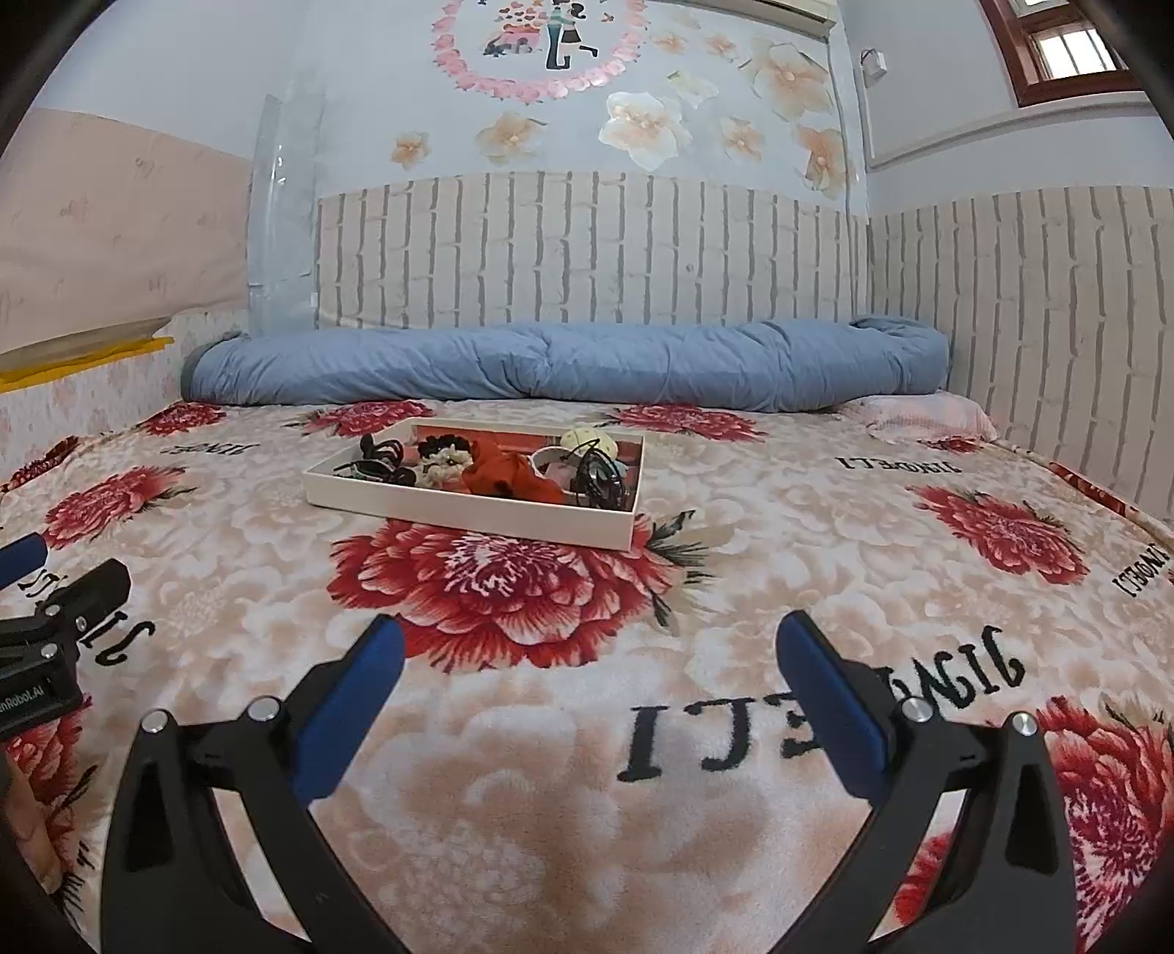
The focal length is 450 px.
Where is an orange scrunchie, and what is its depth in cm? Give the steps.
Location: (495, 472)
Edges: (511, 498), (517, 453)
Size in pixels = √((517 − 511)² + (498 − 453)²) = 45 px
Real size ≈ 3.8 cm
Distance = focal length × real size / size in pixels = 450 × 3.8 / 45 = 38.0 cm
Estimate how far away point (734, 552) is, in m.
0.36
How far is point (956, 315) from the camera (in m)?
0.83
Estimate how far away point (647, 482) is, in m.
0.51
